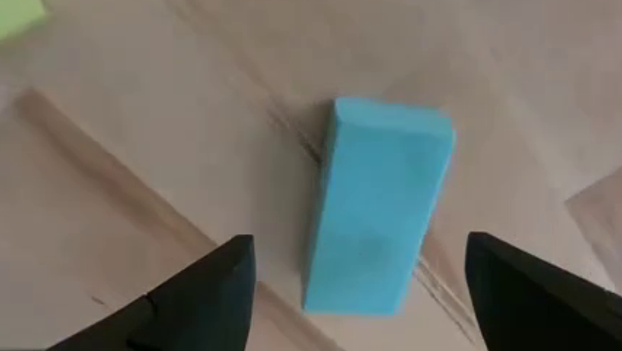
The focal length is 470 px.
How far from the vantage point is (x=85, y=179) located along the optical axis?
12.8cm

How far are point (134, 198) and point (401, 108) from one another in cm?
7.7

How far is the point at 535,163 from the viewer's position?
0.13 metres

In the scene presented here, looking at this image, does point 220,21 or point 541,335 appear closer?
point 541,335

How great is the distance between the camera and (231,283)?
0.09 metres

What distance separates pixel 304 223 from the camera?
0.14 meters

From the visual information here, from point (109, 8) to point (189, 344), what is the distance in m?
0.08

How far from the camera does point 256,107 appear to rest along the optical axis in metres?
0.12

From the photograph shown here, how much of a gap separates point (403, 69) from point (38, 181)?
0.10m

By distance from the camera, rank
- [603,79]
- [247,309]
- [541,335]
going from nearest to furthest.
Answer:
[541,335] → [247,309] → [603,79]

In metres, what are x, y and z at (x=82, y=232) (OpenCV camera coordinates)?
(-0.066, 0.016, 0.137)

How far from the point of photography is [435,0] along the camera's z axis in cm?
10.9

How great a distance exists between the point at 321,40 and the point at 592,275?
12.2 cm

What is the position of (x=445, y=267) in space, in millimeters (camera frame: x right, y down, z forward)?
(43, 29, 150)

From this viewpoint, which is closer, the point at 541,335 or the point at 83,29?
the point at 541,335

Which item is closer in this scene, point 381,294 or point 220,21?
point 220,21

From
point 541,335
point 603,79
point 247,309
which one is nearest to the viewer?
point 541,335

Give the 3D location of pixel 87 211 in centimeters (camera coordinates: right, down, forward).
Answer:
(-6.2, 1.0, 13.3)

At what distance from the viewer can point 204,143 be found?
0.409ft

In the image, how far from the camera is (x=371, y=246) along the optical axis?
127 millimetres

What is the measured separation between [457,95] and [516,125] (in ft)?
0.07

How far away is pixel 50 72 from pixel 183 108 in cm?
3.2

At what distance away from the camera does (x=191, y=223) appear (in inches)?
5.39
